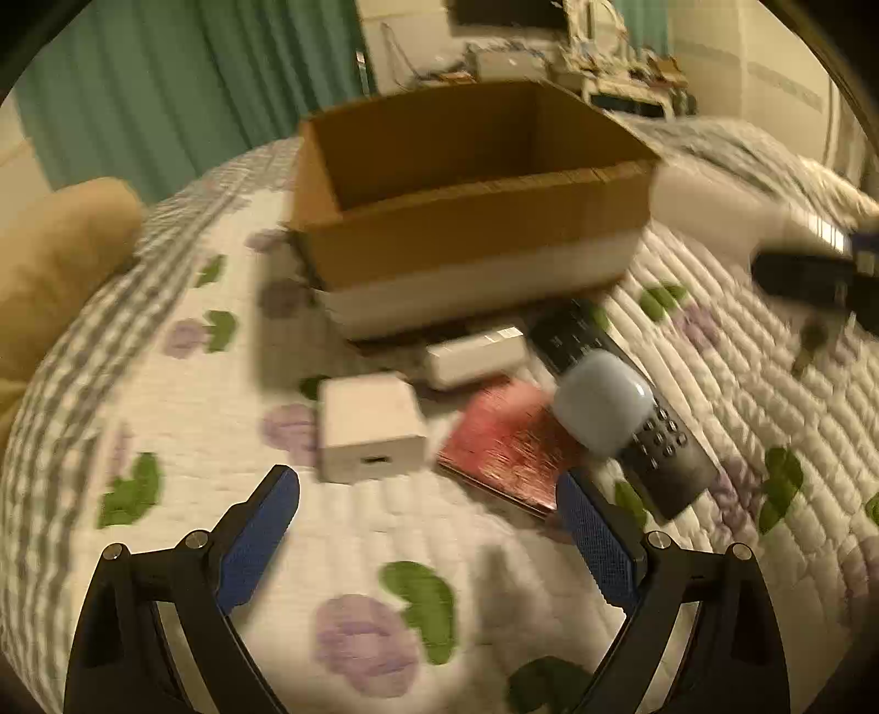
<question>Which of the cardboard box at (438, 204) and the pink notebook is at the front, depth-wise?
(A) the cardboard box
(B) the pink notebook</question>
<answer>(A) the cardboard box</answer>
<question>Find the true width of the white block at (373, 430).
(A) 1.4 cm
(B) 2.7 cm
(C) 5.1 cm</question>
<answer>(C) 5.1 cm</answer>
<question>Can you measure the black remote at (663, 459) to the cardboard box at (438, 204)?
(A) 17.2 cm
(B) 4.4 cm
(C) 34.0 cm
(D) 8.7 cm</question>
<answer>(A) 17.2 cm</answer>
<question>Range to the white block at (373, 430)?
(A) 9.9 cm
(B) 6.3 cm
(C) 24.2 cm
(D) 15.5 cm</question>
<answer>(D) 15.5 cm</answer>
